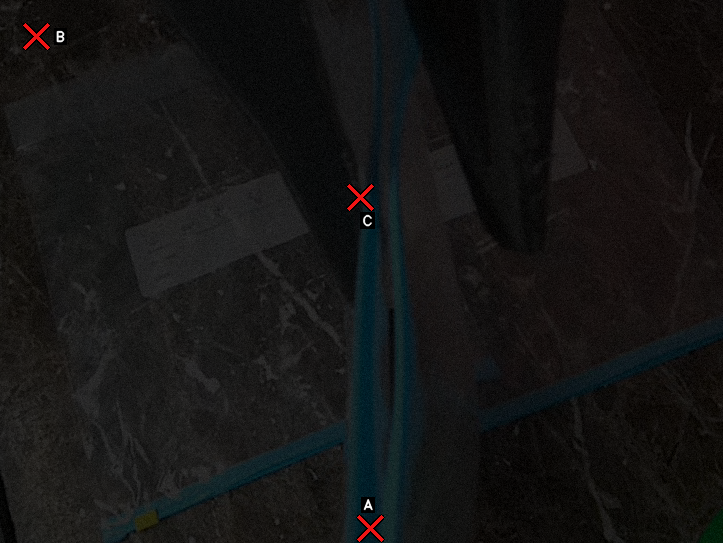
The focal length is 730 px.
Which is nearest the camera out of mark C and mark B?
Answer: Mark C
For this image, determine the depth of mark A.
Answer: ~8.9 centimetres
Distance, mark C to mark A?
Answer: ~4.3 centimetres
